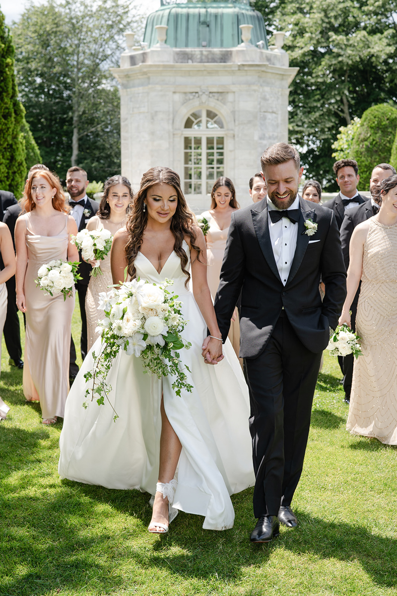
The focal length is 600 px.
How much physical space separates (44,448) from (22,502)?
1.23 meters

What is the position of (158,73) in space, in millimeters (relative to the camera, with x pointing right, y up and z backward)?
(-1324, 7353, -19688)

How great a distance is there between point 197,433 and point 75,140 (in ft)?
124

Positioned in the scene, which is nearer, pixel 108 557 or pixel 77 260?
pixel 108 557

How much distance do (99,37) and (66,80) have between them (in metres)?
3.51

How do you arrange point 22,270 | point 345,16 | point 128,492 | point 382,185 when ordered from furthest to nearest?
point 345,16 → point 22,270 → point 382,185 → point 128,492

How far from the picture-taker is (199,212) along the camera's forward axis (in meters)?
19.9

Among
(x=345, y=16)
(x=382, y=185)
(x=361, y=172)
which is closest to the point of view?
(x=382, y=185)

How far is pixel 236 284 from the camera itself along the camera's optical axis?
4230 mm

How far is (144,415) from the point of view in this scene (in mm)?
4734

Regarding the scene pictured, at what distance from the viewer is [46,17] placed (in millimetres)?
38062

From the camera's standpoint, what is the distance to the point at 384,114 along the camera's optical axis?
781 inches

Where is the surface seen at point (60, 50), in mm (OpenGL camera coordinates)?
(-8853, 15904, -38656)

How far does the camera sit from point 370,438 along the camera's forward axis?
20.3ft

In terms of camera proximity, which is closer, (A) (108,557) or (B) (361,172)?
(A) (108,557)

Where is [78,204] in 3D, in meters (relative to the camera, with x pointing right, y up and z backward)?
(-1.82, 1.41, -9.11)

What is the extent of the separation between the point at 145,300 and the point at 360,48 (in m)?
29.7

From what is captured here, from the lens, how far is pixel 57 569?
3727mm

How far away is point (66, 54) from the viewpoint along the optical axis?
39.1 meters

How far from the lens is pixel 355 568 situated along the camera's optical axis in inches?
146

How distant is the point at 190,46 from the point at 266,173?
722 inches

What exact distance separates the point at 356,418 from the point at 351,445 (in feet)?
1.31
